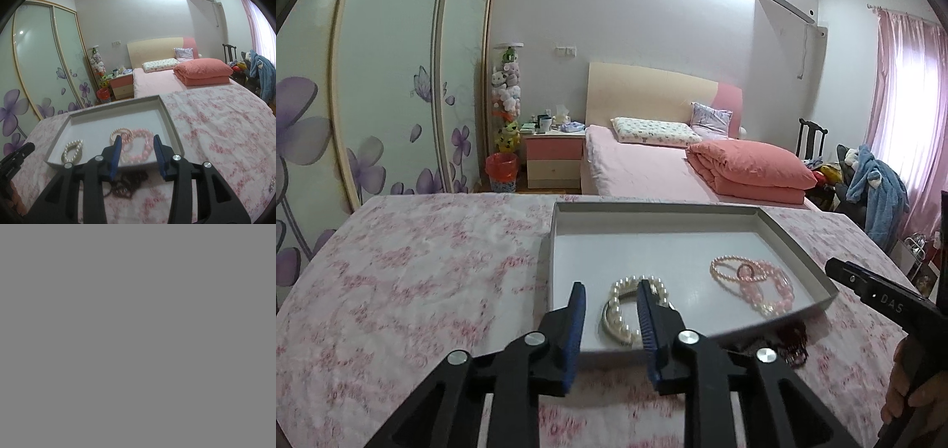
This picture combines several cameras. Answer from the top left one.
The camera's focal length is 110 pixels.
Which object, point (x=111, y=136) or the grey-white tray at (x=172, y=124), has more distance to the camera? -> Point (x=111, y=136), I'd say.
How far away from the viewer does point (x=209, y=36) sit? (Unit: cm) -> That's 158.9cm.
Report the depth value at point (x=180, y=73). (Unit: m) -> The depth is 1.237m.
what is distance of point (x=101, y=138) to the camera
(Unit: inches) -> Around 10.1in.
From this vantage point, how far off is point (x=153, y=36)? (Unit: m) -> It's roughly 1.737m from the lens.
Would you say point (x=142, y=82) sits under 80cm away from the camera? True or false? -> false
